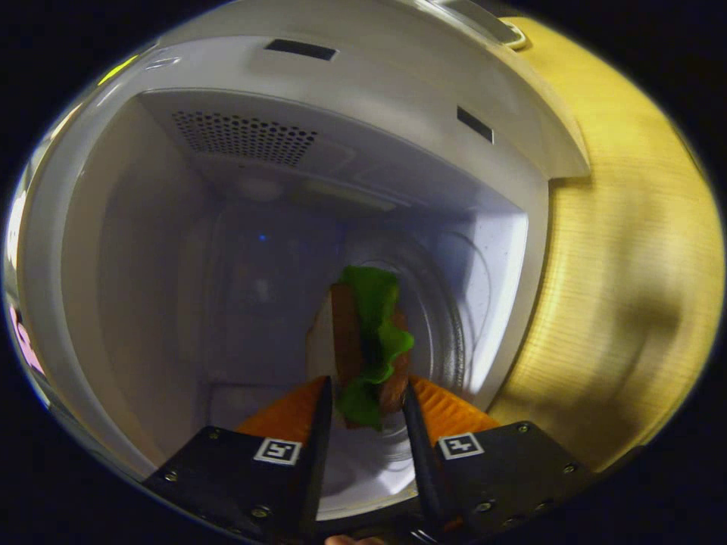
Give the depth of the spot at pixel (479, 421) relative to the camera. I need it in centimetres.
Depth: 6.9 centimetres.
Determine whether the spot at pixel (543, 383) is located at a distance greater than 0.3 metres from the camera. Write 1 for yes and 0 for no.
0
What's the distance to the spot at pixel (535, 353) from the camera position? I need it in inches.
It's about 5.0 inches away.
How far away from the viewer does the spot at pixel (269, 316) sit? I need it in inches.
Roughly 12.5 inches from the viewpoint.
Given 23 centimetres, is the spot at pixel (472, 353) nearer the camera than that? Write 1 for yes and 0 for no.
1
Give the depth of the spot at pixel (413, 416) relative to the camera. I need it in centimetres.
Roughly 8.3 centimetres.
